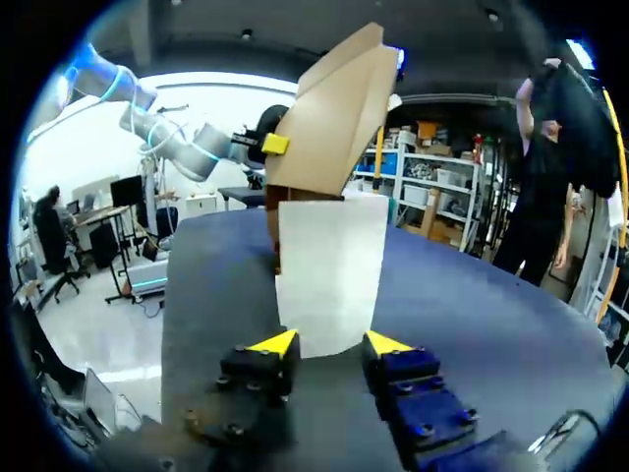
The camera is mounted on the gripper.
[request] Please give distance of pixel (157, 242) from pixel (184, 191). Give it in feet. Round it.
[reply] 5 ft
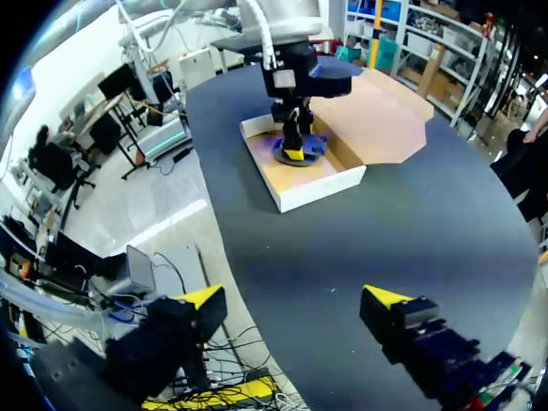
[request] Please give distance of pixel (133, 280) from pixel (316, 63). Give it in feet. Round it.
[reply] 3 ft
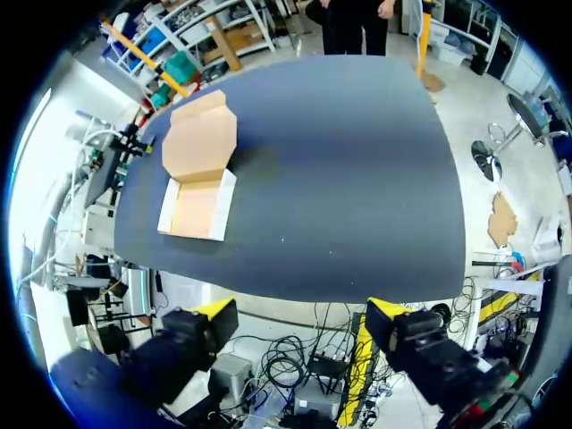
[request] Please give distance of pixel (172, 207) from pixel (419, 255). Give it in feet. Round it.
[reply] 2 ft
